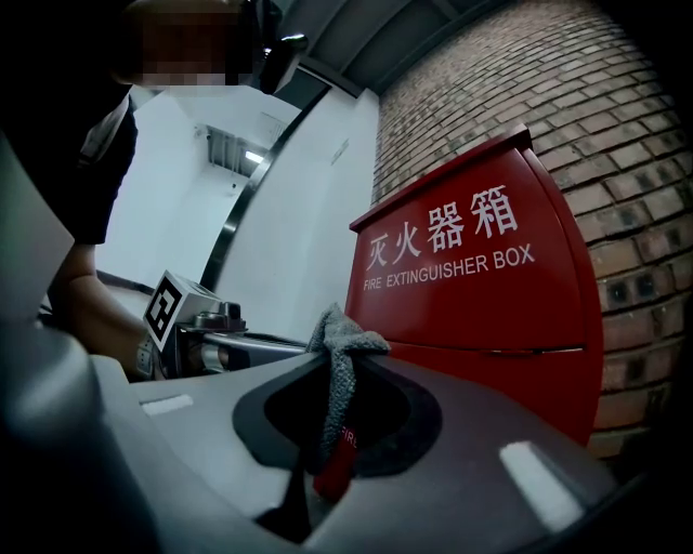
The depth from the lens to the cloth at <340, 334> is 0.11 metres.
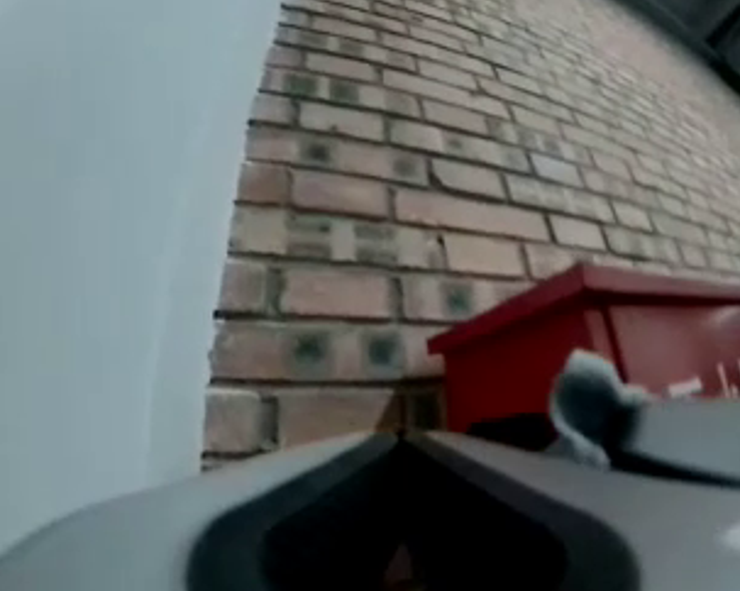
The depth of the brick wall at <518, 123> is 0.57 metres.
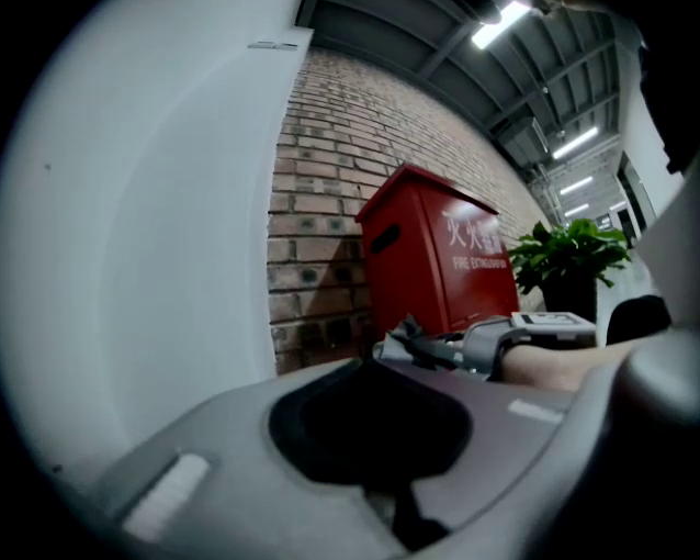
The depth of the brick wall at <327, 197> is 0.40 metres.
